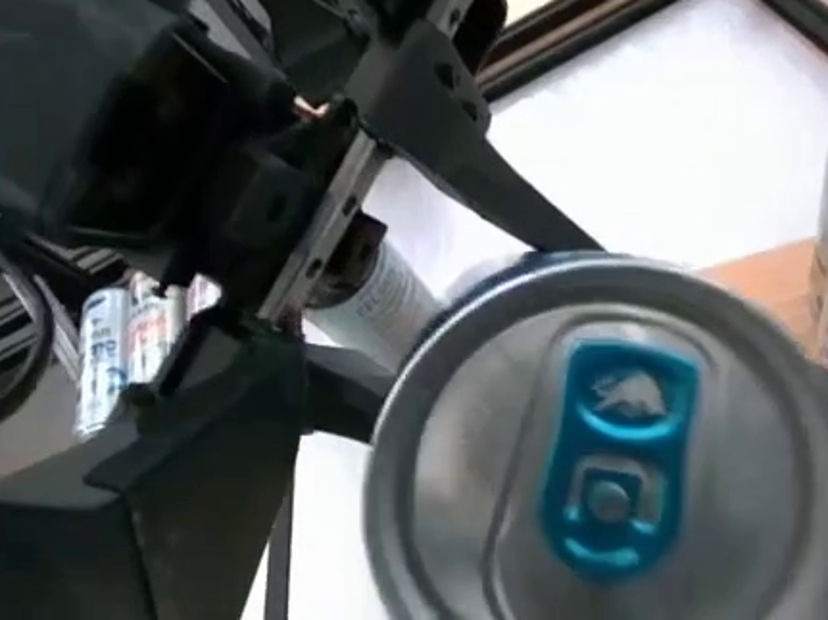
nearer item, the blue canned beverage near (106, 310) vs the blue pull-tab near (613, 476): the blue pull-tab
